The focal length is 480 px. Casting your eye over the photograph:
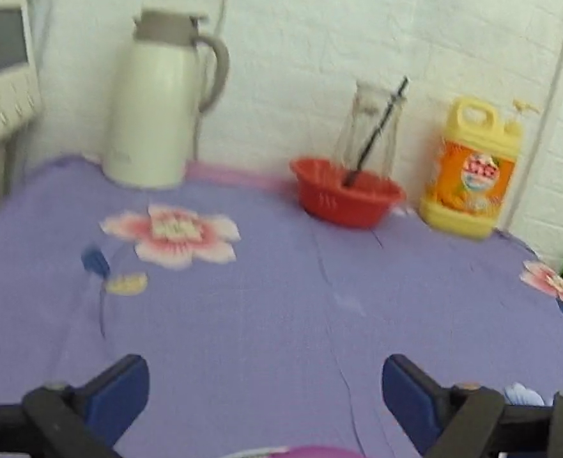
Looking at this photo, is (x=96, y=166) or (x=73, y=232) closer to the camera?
(x=73, y=232)

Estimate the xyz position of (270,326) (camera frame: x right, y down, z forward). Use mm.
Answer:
(-10, 87, 420)

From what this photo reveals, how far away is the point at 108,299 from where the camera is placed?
0.394 meters

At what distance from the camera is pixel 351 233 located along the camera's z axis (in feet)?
2.263

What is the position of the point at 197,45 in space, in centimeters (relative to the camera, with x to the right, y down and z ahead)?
(-12.1, -26.7, 64.9)

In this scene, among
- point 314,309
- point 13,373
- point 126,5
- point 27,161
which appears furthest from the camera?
point 27,161

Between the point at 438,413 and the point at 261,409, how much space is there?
0.241 meters

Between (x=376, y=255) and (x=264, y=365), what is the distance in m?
0.311

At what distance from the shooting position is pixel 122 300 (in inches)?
15.63

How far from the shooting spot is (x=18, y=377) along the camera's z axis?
0.919ft

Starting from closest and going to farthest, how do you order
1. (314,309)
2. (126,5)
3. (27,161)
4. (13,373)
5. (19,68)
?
(13,373), (314,309), (19,68), (126,5), (27,161)

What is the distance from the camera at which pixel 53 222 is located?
1.638 ft

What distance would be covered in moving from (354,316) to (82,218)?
329mm

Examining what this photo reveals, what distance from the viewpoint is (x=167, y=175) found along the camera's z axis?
68.7cm

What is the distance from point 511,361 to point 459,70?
0.570m

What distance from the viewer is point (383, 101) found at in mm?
678

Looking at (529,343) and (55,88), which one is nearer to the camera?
(529,343)

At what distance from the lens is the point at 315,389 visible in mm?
352

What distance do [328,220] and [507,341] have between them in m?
0.319

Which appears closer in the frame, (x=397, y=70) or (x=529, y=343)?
(x=529, y=343)

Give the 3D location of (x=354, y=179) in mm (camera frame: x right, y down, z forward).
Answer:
(111, -75, 717)

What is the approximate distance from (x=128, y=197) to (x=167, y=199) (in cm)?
5.7

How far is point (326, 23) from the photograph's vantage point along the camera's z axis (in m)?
0.748
